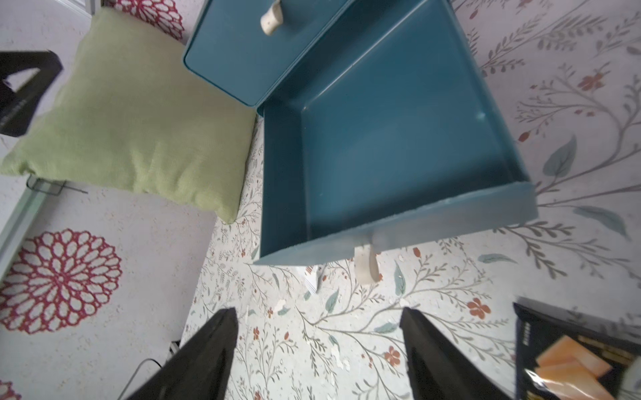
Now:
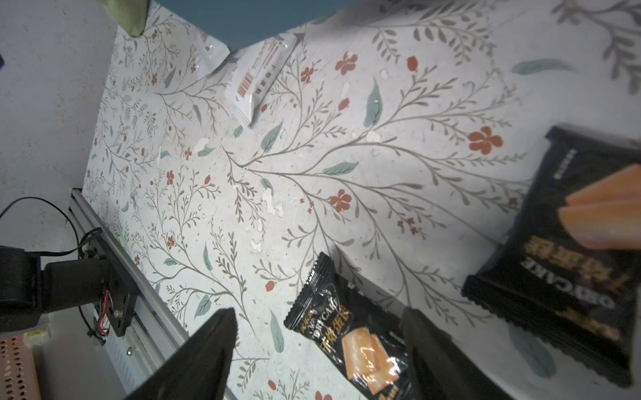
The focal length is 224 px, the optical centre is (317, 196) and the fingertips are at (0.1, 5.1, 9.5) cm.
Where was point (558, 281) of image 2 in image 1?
out of view
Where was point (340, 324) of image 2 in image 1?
out of view
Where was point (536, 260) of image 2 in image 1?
out of view
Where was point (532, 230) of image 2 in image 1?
[527, 386]
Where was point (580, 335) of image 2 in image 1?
out of view
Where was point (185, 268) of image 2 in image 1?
out of view
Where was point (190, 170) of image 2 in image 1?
[272, 327]
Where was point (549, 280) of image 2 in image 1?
out of view
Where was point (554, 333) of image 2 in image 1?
out of view
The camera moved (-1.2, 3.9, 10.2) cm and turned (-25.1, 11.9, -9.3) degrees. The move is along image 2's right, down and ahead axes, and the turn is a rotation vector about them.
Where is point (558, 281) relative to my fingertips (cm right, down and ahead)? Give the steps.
In image 1: out of view, so can't triangulate
Depth by eye ≈ 9.0 cm
Right of the camera ≈ 9.7 cm
Down from the camera ≈ 3.2 cm
From the fingertips = (right, down, depth) - fingertips = (9.7, 3.2, 9.0) - (0.1, 5.1, 9.5) = (9.6, -1.9, -0.5) cm
If I closed now, would that point be between the fingertips? no
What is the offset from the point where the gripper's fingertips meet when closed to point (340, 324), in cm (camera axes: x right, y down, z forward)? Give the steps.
In image 1: out of view, so can't triangulate
Depth by eye ≈ 13.4 cm
Right of the camera ≈ 1.4 cm
Down from the camera ≈ 7.2 cm
From the fingertips = (right, down, depth) - fingertips = (1.4, 7.2, 13.4) - (0.1, 5.1, 9.5) = (1.3, 2.1, 3.9) cm
If I closed now, would that point be between the fingertips? no
